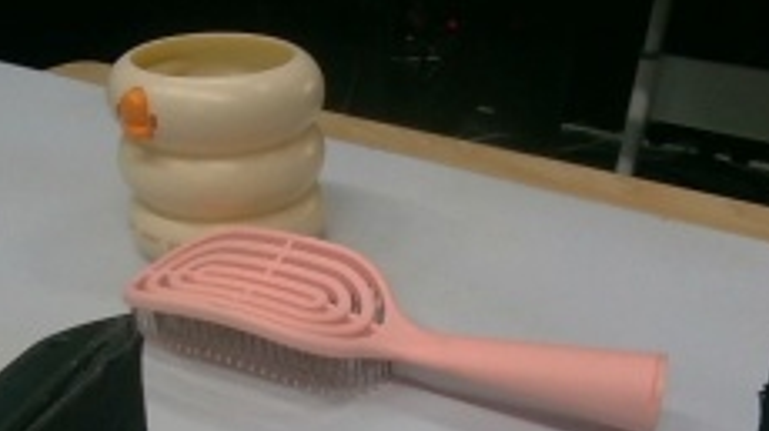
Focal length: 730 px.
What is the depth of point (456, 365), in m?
0.28
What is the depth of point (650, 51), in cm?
161.4
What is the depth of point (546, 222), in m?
0.42
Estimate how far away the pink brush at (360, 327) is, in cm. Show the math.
Actual size ≈ 21.6 cm
Opposite edges: (153, 266), (655, 416)
Size in pixels = √((655 − 153)² + (416 − 266)²) = 524 px
Depth = focal length × actual size ÷ size in pixels = 730 × 21.6 ÷ 524 = 30.1 cm
